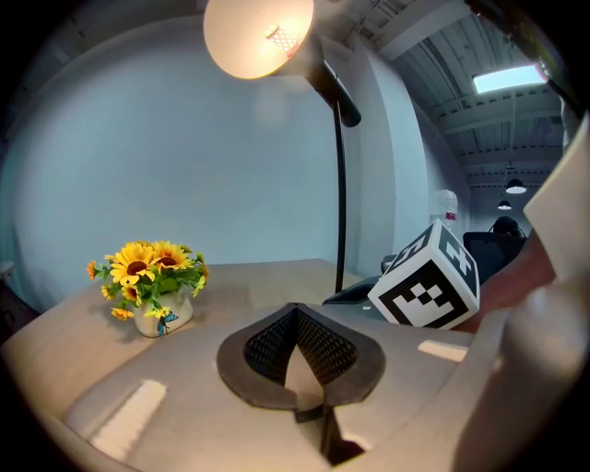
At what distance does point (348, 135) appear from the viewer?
77.6cm

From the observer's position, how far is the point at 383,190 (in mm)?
703

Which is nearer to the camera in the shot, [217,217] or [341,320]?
[341,320]

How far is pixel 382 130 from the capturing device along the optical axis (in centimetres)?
64.2

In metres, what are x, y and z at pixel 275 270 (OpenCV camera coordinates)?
(-0.083, 0.148, 0.567)

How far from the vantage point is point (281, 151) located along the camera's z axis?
0.643 metres

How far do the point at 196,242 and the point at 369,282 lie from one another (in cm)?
67.5

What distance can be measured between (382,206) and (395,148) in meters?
0.338

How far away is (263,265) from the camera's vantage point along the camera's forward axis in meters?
0.630

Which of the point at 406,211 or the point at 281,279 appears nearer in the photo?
the point at 281,279

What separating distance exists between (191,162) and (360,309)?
2.579 ft

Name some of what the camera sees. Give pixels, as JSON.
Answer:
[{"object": "shade", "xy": [253, 33]}]

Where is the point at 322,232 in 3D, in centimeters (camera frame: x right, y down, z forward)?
(15.2, -1.4, 76.9)

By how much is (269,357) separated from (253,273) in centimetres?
48.6

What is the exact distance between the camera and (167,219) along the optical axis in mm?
502

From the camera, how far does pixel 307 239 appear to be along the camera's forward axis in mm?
742

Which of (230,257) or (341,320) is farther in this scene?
(230,257)

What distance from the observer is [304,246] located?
741 millimetres
